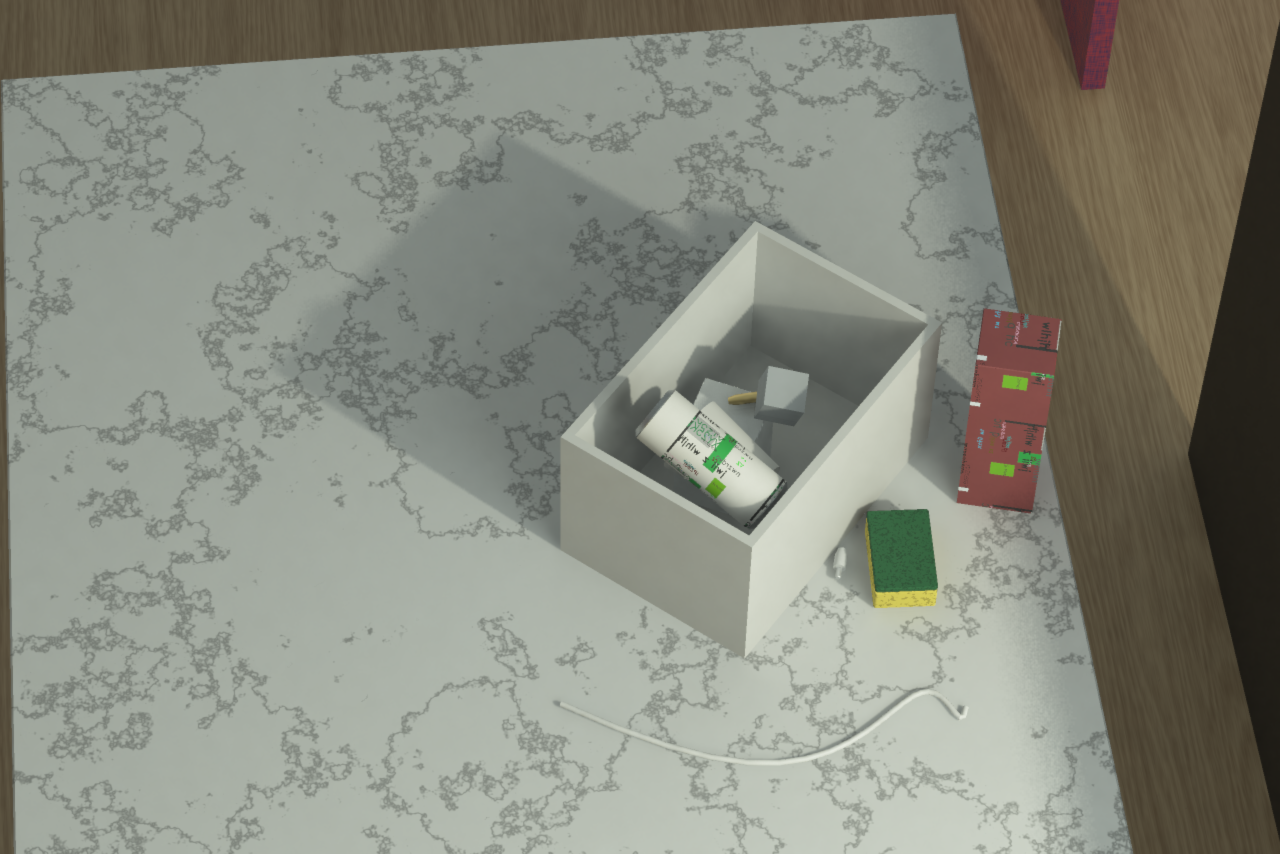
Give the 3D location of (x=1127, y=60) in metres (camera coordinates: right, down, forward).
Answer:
(0.615, -0.462, 5.029)

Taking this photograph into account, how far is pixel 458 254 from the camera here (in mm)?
3789

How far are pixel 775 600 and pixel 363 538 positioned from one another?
38.0 centimetres

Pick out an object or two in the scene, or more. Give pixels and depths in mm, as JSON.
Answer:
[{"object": "plug", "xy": [840, 562], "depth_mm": 3568}, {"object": "block", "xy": [781, 396], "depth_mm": 3522}]

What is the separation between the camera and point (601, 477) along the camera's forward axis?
11.333ft

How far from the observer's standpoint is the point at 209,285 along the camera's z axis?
3.762 m

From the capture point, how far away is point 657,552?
3.484 meters

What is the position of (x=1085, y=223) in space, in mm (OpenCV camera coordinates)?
(544, -248, 4867)

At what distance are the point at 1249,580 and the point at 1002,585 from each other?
893 millimetres

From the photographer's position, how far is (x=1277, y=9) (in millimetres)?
5085

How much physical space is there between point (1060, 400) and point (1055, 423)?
0.035 m

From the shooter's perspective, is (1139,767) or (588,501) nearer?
(588,501)

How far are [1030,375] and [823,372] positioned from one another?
0.921ft

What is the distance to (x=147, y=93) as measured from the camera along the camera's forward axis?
3.905 metres

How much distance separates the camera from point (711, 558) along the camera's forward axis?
3435 millimetres

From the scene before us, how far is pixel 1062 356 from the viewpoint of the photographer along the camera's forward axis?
4742mm

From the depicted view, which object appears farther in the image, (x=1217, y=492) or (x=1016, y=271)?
(x=1016, y=271)

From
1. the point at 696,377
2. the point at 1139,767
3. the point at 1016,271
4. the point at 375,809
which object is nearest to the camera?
the point at 375,809
